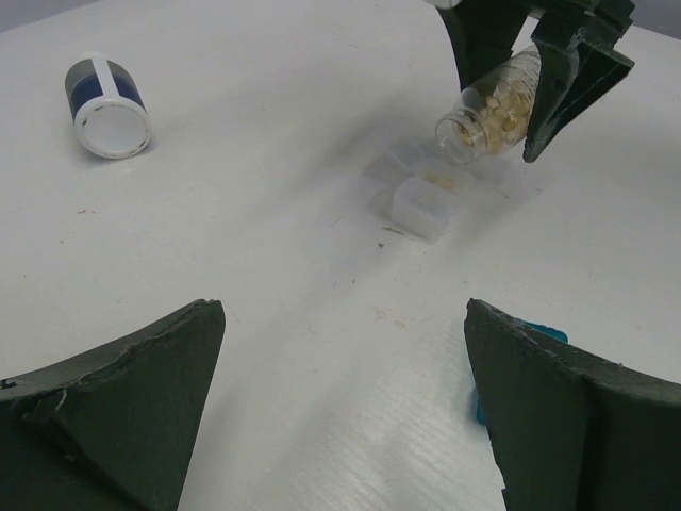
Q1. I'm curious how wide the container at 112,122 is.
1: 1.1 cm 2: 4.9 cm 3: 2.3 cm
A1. 2: 4.9 cm

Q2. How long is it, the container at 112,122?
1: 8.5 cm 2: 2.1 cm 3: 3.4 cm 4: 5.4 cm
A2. 1: 8.5 cm

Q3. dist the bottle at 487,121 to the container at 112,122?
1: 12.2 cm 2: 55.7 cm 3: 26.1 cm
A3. 3: 26.1 cm

